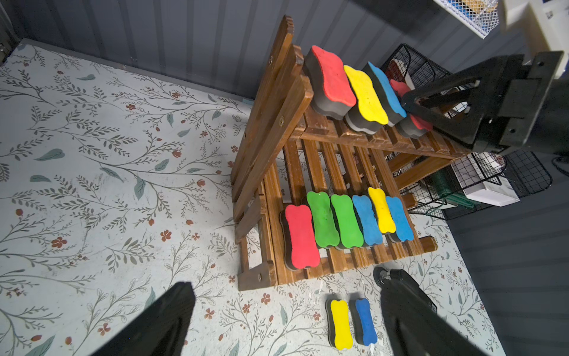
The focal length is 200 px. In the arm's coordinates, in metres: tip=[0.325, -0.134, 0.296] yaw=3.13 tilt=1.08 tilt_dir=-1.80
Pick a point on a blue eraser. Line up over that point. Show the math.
Blue eraser: pixel (362, 203)
Spot straight below the gripper: (217, 306)
Gap right in the picture ≈ 0.170 m
Gap up in the picture ≈ 0.121 m
Picture right, in the arm's axes = (cos(yaw), sin(yaw)) = (cos(3.13), sin(3.13)) = (-1.000, 0.012)
Picture up, in the arm's axes = (-sin(yaw), cos(yaw)) = (-0.012, -1.000)
Move = gap right × picture right + gap up × picture up = 0.170 × (-1.000, 0.012) + 0.121 × (-0.012, -1.000) = (-0.171, -0.119) m
New position = tip + move = (0.325, -0.134) + (-0.171, -0.119) = (0.154, -0.253) m
Distance to move = √((-0.171)² + (-0.119)²) = 0.208 m
Lined up already (within 0.02 m)? 0.208 ≥ 0.02, so no
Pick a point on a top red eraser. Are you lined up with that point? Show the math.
Top red eraser: pixel (336, 84)
Spot straight below the gripper: (217, 306)
Gap right in the picture ≈ 0.043 m
Gap up in the picture ≈ 0.151 m
Picture right, in the arm's axes = (cos(yaw), sin(yaw)) = (cos(3.13), sin(3.13)) = (-1.000, 0.012)
Picture up, in the arm's axes = (-sin(yaw), cos(yaw)) = (-0.012, -1.000)
Move = gap right × picture right + gap up × picture up = 0.043 × (-1.000, 0.012) + 0.151 × (-0.012, -1.000) = (-0.045, -0.150) m
New position = tip + move = (0.325, -0.134) + (-0.045, -0.150) = (0.280, -0.284) m
Distance to move = √((-0.045)² + (-0.150)²) = 0.157 m
Lined up (within 0.02 m)? 0.157 ≥ 0.02, so no
